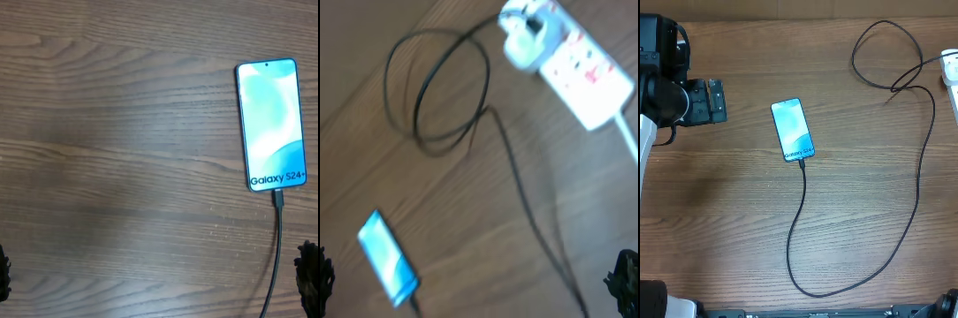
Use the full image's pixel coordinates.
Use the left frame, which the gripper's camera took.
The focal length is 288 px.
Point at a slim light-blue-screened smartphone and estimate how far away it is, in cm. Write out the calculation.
Position in the image: (271, 124)
Endpoints: (265, 61), (278, 188)
Size in pixels = sqrt((278 - 265)^2 + (188 - 61)^2) = 128 px
True size: about 15.5 cm
Distance from the camera = focal length * true size / size in pixels = 288 * 15.5 / 128 = 34.9 cm
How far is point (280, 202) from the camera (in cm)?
35.9
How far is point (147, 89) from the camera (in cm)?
34.3
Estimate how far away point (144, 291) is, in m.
0.360
